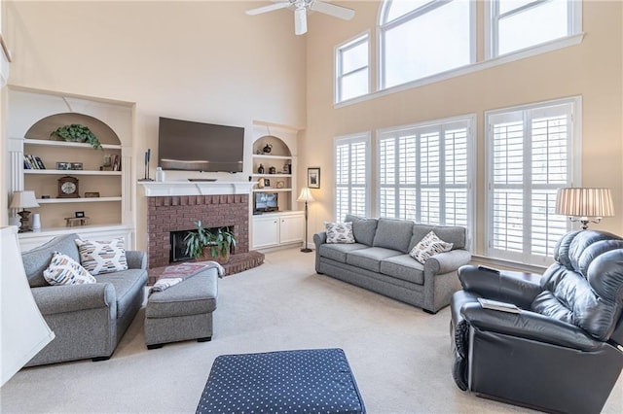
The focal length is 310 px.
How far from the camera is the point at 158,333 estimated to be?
277 centimetres

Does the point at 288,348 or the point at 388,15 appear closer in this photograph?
the point at 288,348

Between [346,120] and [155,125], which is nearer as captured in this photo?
[155,125]

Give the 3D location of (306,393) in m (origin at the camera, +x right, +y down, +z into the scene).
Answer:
(-0.03, 0.95, 1.57)

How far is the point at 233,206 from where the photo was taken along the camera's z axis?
6086 millimetres

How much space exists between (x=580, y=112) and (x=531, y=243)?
5.34ft

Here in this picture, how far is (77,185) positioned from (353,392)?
5.39 meters

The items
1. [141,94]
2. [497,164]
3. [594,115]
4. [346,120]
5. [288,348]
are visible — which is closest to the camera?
[288,348]

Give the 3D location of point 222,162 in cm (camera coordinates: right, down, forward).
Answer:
(-172, -86, 595)

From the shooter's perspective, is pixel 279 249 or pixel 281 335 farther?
pixel 279 249

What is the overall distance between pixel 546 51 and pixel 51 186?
718 cm

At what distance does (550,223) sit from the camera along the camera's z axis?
3.77m

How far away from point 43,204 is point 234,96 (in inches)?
144

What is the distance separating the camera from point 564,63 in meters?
3.66

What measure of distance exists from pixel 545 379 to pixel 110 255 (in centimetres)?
405

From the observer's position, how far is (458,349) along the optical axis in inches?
87.7

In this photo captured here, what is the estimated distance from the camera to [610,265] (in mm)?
1829

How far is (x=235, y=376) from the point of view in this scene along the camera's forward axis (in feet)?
5.57

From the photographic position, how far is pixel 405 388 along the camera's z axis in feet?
7.42

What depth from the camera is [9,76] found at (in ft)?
13.2

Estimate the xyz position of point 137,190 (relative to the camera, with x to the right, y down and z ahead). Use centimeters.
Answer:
(-288, -27, 511)

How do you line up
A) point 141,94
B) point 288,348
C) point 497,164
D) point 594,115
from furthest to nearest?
1. point 141,94
2. point 497,164
3. point 594,115
4. point 288,348

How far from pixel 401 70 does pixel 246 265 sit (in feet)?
14.4
